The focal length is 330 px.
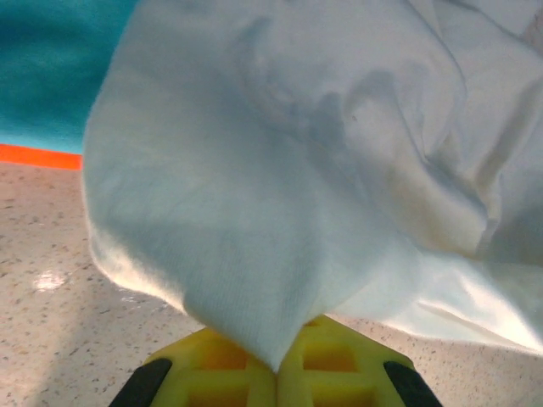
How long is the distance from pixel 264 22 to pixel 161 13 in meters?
0.05

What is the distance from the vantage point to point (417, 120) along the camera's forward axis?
0.23 metres

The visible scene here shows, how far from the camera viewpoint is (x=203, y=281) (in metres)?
0.07

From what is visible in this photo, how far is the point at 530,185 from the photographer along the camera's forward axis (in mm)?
255

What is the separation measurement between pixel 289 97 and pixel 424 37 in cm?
10.7

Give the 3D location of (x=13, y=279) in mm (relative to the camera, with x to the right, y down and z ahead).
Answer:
(-160, 47, 203)

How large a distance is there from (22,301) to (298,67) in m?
0.22

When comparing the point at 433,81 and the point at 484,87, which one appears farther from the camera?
the point at 484,87

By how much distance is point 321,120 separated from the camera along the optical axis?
0.19 meters

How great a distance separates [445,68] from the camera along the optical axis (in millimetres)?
223

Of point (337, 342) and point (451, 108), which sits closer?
point (337, 342)

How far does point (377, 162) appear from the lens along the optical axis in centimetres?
20.9

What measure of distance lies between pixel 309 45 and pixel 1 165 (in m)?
0.19

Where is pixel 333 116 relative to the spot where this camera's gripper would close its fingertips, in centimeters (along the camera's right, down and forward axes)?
(3.5, -8.5, 10.1)

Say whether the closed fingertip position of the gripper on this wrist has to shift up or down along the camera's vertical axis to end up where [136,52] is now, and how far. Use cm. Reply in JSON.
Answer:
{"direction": "up", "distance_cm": 9.4}

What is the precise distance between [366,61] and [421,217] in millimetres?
109

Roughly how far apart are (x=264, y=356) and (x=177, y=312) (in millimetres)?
200

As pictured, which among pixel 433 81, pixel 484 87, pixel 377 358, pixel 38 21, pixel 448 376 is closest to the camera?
pixel 377 358

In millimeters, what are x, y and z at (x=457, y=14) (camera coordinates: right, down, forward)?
(130, -131, 228)

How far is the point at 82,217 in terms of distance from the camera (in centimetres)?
20.8

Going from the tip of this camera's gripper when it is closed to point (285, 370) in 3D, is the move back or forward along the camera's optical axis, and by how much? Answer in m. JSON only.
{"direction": "back", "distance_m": 0.033}

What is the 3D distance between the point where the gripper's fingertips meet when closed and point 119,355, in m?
0.20

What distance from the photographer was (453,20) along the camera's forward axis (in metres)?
0.23

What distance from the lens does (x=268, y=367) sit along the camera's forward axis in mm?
61

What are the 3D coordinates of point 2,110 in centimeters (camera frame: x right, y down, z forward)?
(-11.4, -3.9, 13.8)

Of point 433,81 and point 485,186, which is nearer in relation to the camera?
point 433,81

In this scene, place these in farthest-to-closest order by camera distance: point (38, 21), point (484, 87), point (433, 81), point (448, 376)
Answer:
point (448, 376)
point (484, 87)
point (433, 81)
point (38, 21)
